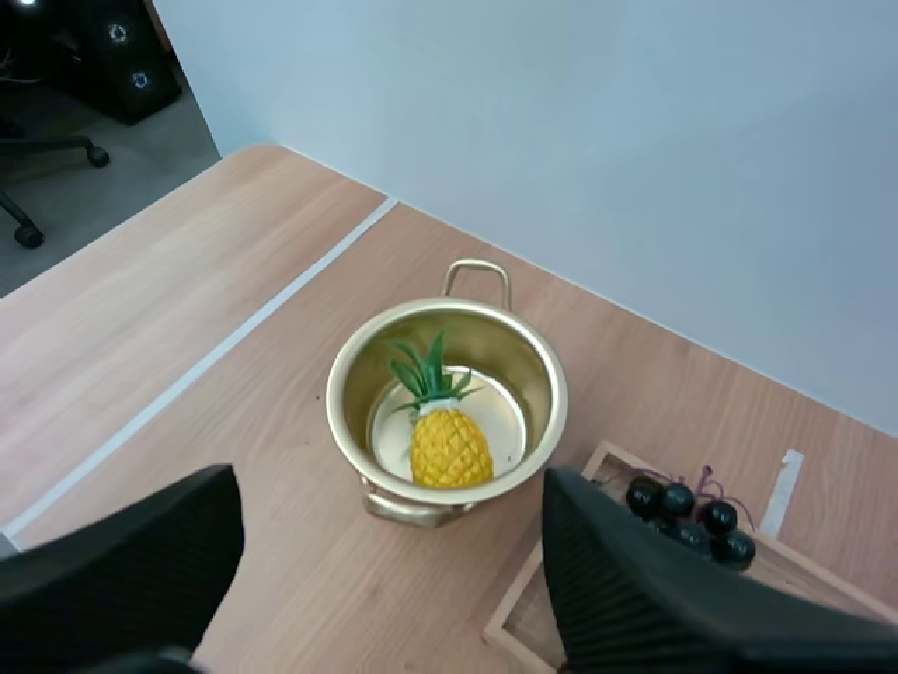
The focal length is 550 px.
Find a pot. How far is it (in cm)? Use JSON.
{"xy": [519, 407], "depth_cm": 43.5}
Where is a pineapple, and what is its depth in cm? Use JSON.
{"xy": [451, 448], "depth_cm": 36.1}
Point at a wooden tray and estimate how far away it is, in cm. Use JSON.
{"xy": [522, 628], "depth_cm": 34.3}
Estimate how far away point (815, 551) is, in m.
0.378
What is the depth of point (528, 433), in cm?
41.6
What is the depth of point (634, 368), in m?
0.473
